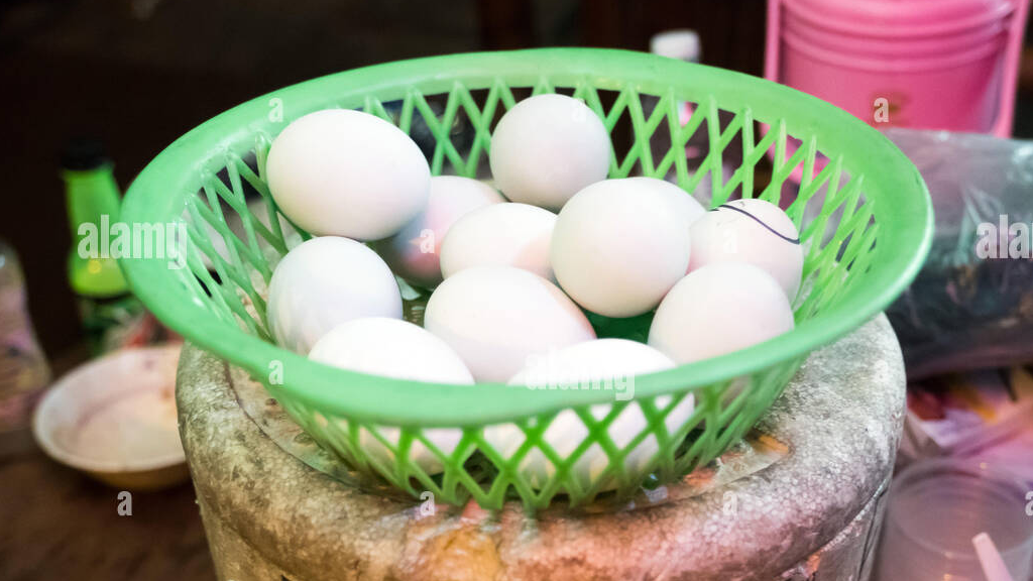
How wide does the hand have to open to take the white egg @ (x=570, y=427)?
Answer:
4.4 cm
what is distance of the white egg @ (x=570, y=427) to the camera
Answer:
51.8 cm
